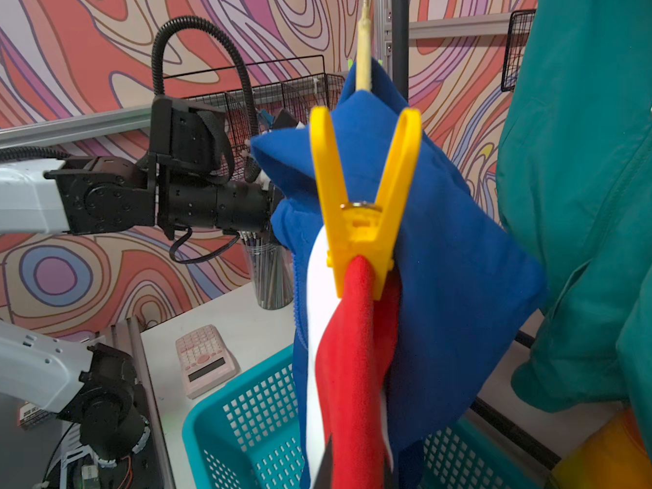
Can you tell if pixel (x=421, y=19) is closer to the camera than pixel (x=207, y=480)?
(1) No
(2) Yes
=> (1) No
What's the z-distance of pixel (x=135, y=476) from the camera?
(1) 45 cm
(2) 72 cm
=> (1) 45 cm
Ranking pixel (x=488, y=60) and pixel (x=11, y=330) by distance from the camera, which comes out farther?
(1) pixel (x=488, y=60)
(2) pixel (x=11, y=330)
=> (1) pixel (x=488, y=60)
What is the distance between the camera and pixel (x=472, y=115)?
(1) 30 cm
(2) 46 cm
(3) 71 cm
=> (3) 71 cm
